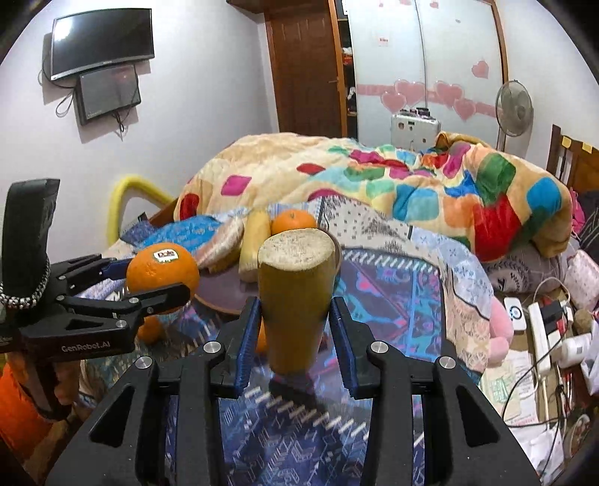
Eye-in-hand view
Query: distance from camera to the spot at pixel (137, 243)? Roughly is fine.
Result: 23 in
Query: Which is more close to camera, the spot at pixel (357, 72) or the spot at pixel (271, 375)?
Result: the spot at pixel (271, 375)
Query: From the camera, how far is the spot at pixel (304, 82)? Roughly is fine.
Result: 84 in
